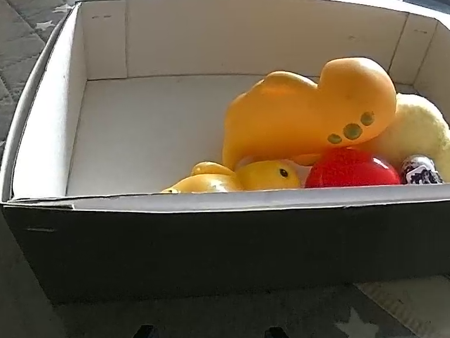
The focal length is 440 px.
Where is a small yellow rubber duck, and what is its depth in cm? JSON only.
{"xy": [257, 176], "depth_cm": 19.6}
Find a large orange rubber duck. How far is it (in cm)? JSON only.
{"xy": [304, 116], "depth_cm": 19.9}
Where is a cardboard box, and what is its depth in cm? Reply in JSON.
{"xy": [287, 242], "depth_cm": 16.1}
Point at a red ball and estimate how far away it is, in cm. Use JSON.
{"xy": [351, 171], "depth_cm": 19.1}
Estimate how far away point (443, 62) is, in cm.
27.8
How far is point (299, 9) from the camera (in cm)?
26.9
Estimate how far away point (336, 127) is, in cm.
19.3
